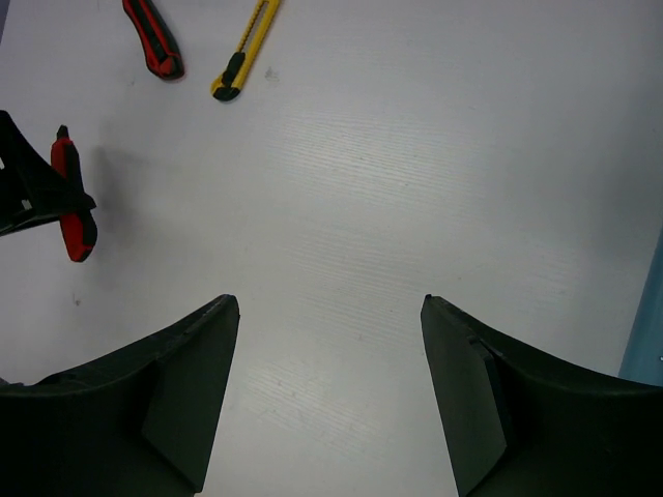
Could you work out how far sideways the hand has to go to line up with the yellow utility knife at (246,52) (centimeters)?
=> left by 8.8
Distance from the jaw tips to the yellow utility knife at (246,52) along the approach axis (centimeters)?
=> 34.7
